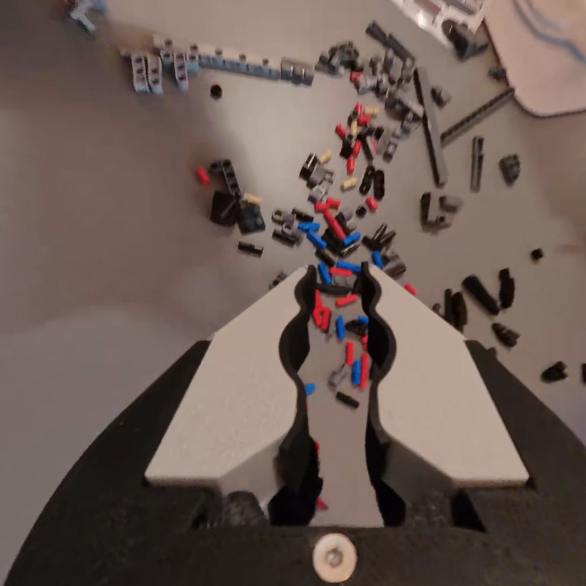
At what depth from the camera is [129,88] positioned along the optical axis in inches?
10.33

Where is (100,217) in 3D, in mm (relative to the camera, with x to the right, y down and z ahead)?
(-113, -45, 242)

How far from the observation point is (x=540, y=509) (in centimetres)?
5.3

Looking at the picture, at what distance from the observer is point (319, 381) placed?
24.1 cm

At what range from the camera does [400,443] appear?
2.59 inches

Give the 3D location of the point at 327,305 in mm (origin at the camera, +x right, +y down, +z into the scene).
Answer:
(27, 10, 253)

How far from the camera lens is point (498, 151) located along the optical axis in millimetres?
305

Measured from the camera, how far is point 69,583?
0.05m

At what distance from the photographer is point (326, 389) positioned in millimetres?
241

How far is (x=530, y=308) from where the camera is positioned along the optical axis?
0.914 ft

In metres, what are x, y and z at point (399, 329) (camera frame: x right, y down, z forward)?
(0.029, 0.010, 0.095)

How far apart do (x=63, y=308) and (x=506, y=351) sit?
0.987 ft

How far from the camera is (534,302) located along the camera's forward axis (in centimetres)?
28.0

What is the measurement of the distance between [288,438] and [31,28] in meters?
0.31

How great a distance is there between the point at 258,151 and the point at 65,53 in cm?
13.0
